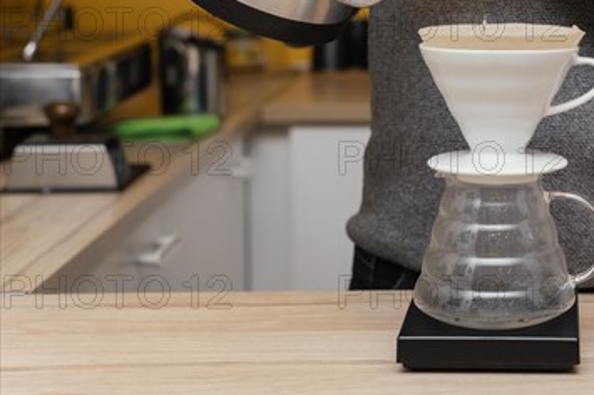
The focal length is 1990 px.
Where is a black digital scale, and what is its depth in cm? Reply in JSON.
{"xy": [489, 345], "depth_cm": 141.0}
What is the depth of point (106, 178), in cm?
225.7
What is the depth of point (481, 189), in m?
1.45
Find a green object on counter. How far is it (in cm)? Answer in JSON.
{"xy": [168, 128], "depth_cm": 266.6}
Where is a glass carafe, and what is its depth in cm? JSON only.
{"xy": [499, 248], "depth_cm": 145.0}
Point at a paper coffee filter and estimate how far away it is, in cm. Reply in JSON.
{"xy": [501, 37], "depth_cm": 146.3}
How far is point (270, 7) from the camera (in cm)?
157.8
